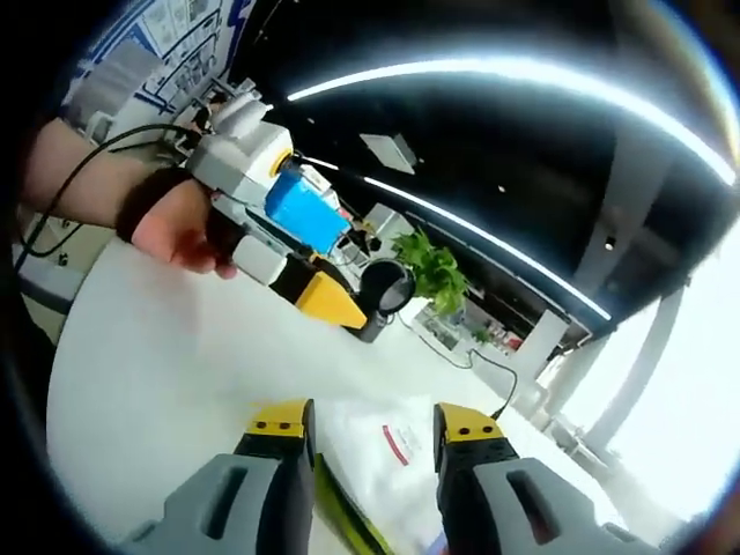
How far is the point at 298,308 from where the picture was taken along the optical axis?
0.490 feet

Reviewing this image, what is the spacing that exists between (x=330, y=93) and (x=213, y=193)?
15.236ft

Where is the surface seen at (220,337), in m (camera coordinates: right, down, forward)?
(-0.121, 0.038, 0.148)

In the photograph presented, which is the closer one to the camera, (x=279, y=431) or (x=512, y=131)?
(x=279, y=431)

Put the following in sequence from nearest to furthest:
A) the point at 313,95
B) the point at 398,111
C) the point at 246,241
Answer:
the point at 246,241 → the point at 398,111 → the point at 313,95

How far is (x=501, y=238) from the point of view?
3.861 metres

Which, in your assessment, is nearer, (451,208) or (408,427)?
(408,427)

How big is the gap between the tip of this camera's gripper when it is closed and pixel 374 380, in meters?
0.163

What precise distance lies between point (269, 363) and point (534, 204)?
3.307m

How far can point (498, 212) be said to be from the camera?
10.934 ft

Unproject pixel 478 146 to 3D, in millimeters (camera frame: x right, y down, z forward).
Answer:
(1133, -1699, 2494)

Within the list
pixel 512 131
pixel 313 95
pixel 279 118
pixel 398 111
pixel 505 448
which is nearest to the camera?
pixel 505 448

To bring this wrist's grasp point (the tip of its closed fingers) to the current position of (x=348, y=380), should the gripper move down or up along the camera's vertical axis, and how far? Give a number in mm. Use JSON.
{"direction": "down", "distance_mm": 43}

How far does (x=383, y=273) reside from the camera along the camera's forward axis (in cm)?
37.9

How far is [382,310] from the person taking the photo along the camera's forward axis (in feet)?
1.275

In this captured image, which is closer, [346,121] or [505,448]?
[505,448]

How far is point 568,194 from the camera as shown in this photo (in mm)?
2002

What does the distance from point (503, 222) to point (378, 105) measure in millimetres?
2644

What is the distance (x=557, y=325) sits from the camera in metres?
4.383

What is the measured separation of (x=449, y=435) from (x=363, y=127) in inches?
187.20

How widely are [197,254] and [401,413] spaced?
196 millimetres

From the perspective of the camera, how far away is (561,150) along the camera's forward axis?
1629 mm

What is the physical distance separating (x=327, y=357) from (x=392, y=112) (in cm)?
376.0

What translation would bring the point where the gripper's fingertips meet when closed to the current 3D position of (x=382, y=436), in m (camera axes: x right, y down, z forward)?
(-0.013, 0.044, 0.012)

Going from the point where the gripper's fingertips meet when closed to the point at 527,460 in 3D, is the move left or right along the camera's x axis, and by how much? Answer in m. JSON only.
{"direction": "right", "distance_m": 0.034}

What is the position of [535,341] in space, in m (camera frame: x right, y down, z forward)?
(3.260, 1.222, 4.494)

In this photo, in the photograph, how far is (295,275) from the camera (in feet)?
0.485
